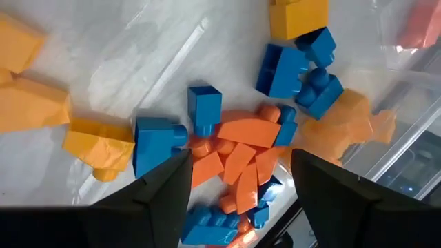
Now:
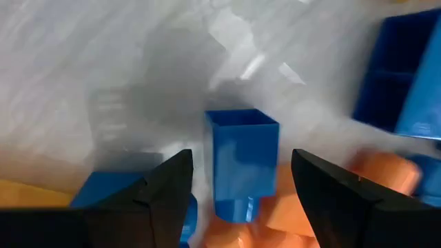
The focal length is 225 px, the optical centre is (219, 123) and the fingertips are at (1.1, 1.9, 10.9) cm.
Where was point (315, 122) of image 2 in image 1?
[239, 91]
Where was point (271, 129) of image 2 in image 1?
[218, 96]
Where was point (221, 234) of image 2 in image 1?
[197, 143]
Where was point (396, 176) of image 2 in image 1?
[272, 115]
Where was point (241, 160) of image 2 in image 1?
[206, 109]
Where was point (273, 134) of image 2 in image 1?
[219, 98]
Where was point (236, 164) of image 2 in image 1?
[204, 110]
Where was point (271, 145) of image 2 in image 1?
[219, 102]
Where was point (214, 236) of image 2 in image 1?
[194, 144]
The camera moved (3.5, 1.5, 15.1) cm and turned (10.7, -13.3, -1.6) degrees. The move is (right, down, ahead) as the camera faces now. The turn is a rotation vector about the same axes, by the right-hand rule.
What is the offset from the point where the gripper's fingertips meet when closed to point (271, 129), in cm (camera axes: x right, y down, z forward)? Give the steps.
In image 1: (218, 96)
Lens distortion: small
With the camera's turn undone = (218, 96) rotated by (-10.7, 13.3, 1.6) degrees = (271, 139)
Disparity in y = 139 - 129 = 10 px
Pixels from centre = 139 - 123 = 16 px
Depth = (focal length · move down - pixels from centre · move ahead) / disparity = (225 · 1.5 - 16 · 15.1) / 10 = (337.5 - 241.6) / 10 = 95.9 / 10 = 9.6 cm
Right of the camera = (x - centre x) · depth / focal length = (271 - 219) · 9.6 / 225 = 2.2 cm
Down from the camera = (y - centre y) · depth / focal length = (129 - 123) · 9.6 / 225 = 0.3 cm
Offset = (right, down, depth) - fingertips = (2.2, 0.3, 9.6) - (1.1, 1.9, 10.9) = (1.1, -1.6, -1.3) cm
Between the fingers? no
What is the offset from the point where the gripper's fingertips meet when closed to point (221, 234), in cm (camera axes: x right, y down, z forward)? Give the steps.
In image 1: (197, 143)
Lens distortion: small
With the camera's turn undone = (197, 143) rotated by (-10.7, 13.3, 1.6) degrees = (249, 187)
Disparity in y = 187 - 234 = -47 px
Pixels from centre = 187 - 123 = 64 px
Depth = (focal length · move down - pixels from centre · move ahead) / disparity = (225 · 1.5 - 64 · 15.1) / (-47) = (337.5 - 966.4) / (-47) = -628.9 / (-47) = 13.4 cm
Right of the camera = (x - centre x) · depth / focal length = (221 - 219) · 13.4 / 225 = 0.1 cm
Down from the camera = (y - centre y) · depth / focal length = (234 - 123) · 13.4 / 225 = 6.6 cm
Offset = (right, down, depth) - fingertips = (0.1, 6.6, 13.4) - (1.1, 1.9, 10.9) = (-1.0, 4.7, 2.5) cm
Between the fingers? no
